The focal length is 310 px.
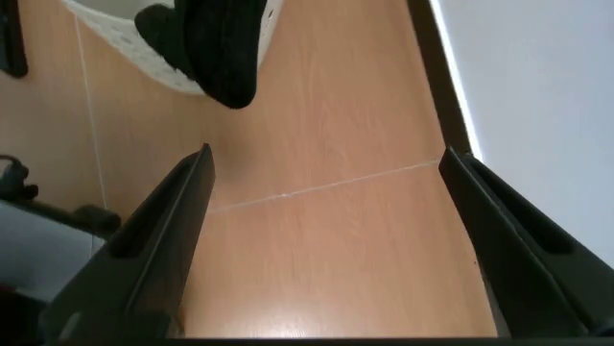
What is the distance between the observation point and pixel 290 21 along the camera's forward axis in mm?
749

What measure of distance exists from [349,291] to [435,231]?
0.242 meters

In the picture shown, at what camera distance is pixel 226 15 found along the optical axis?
14.72 inches

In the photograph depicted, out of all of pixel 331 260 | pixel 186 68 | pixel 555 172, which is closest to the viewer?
pixel 186 68

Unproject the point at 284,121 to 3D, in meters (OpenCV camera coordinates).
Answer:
(-0.047, -0.115, 0.714)

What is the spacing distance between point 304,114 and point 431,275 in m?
0.464

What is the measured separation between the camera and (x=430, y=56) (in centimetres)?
75.5

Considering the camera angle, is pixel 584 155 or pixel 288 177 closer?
pixel 584 155

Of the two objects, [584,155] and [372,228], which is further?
[372,228]

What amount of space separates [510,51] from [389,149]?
298 millimetres

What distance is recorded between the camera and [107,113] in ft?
2.197

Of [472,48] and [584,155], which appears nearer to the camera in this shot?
[584,155]

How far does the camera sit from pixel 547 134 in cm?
51.5

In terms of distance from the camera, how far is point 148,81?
0.690 meters

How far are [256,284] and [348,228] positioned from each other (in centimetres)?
23.3

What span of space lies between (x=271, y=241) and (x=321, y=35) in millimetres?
502

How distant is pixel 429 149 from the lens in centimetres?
74.8

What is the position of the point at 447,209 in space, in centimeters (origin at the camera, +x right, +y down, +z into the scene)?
(33.5, 8.8, 72.8)

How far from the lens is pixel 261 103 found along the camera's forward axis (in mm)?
713

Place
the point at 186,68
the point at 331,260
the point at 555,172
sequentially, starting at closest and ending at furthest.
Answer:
the point at 186,68, the point at 555,172, the point at 331,260

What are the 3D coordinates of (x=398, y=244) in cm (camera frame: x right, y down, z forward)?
(21.2, 16.5, 70.2)

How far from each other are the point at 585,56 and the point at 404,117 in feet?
1.161

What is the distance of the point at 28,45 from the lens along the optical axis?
66.8 cm
